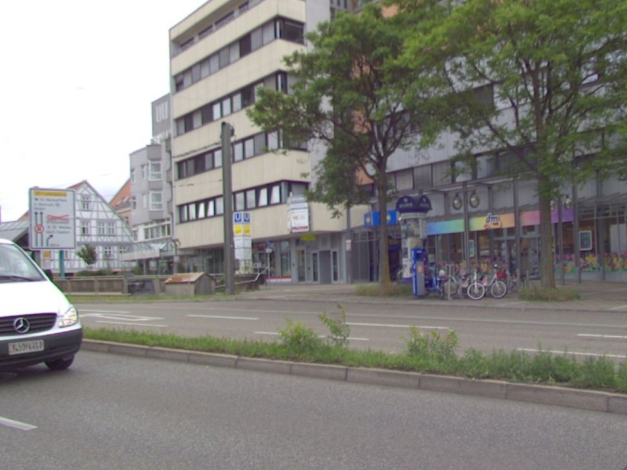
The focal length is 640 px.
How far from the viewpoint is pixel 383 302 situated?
23822 mm

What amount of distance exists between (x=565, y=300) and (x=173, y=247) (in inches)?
1571

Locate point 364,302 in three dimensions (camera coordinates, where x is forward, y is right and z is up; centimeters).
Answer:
(2407, 195, -248)

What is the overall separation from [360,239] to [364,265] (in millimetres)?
2996

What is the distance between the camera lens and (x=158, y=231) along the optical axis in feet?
216

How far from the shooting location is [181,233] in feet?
190

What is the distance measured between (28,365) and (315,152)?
38.8 metres

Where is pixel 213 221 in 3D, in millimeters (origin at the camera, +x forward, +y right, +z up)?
(53260, -8017, 1026)

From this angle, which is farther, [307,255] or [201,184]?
[201,184]

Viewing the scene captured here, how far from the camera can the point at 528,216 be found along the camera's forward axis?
31559mm

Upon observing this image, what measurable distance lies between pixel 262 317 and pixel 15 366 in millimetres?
10762

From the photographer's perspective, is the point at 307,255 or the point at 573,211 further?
the point at 307,255

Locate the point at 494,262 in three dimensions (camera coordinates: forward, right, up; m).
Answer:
(35.84, 10.37, -1.51)

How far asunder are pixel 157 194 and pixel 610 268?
46857mm

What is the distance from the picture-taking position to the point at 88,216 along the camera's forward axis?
249ft

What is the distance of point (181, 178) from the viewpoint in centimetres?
5966

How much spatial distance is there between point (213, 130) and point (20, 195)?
74.9 feet

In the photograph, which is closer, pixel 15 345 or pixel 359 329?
pixel 15 345

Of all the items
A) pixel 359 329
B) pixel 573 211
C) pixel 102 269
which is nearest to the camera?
pixel 359 329

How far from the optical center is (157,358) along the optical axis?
31.8 feet

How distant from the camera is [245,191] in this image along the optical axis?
4945cm

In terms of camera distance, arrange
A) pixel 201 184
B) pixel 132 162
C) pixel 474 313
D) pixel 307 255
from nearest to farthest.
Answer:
1. pixel 474 313
2. pixel 307 255
3. pixel 201 184
4. pixel 132 162

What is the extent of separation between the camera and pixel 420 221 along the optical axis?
29.1 m
